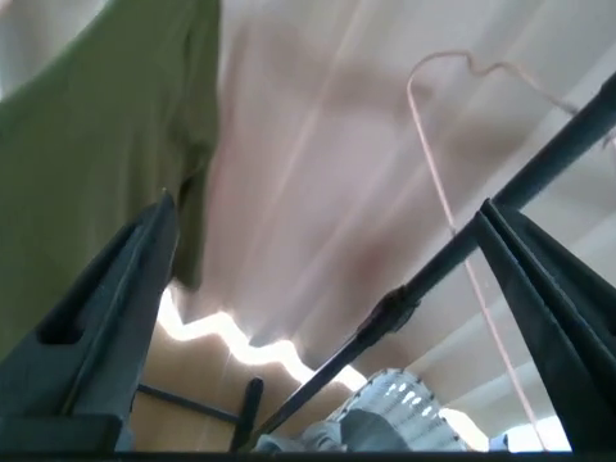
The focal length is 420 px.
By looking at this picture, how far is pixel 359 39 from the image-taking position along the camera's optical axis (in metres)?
0.45

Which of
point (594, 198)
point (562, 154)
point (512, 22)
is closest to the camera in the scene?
point (562, 154)

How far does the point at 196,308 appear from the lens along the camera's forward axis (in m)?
0.98

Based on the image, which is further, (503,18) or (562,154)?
(503,18)

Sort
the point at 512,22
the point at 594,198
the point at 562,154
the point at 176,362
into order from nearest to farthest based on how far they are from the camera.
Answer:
the point at 562,154
the point at 512,22
the point at 594,198
the point at 176,362

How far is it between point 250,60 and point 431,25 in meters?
0.20

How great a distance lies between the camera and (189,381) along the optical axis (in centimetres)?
98.2

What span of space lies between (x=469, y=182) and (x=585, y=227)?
0.24m

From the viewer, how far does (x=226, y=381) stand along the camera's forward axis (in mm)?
1019

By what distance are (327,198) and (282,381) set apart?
0.61 metres

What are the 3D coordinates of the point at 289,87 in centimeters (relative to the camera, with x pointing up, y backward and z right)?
(17.5, -50.9, -2.3)

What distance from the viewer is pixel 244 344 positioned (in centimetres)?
108.2

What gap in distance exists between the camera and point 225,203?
26.88 inches

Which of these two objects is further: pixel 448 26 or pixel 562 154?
pixel 448 26

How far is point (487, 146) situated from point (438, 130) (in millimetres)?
70

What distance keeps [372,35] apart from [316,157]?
18.6 cm

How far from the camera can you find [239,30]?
0.46 metres

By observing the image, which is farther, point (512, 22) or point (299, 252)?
point (299, 252)

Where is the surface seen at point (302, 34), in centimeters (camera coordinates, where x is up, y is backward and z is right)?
(21.7, -45.6, -0.7)

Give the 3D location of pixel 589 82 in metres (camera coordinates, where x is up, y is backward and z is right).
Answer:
(0.168, -0.476, 0.320)

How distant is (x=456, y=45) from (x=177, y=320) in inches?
35.25

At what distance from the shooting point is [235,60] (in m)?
0.49

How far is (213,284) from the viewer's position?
0.88 metres
